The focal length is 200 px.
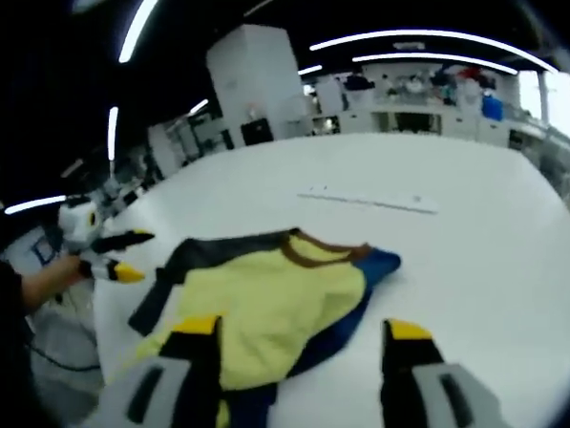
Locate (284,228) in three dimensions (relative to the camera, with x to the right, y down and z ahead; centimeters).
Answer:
(-0.2, 2.7, 36.2)

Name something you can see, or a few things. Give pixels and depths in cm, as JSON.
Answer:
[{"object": "garment", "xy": [270, 294], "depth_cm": 23.4}]

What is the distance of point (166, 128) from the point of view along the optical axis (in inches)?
191.59

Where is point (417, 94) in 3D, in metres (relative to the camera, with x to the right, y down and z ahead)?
(2.169, -2.081, 2.385)

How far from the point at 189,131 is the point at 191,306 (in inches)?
253.59

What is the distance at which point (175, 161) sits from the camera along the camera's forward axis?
206.03 inches

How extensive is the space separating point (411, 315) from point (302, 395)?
13.3cm

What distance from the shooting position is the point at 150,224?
650 mm

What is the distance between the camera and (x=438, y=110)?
1.437 meters

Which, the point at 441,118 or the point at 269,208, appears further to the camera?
the point at 441,118

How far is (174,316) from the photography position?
0.787 ft

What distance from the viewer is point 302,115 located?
2.410 meters

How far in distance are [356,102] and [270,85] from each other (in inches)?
49.11

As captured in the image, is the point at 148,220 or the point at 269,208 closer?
the point at 269,208

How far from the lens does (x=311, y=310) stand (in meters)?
0.170

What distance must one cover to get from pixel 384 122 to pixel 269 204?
2512 mm

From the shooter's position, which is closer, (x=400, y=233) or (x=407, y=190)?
(x=400, y=233)

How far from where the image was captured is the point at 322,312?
0.168 meters
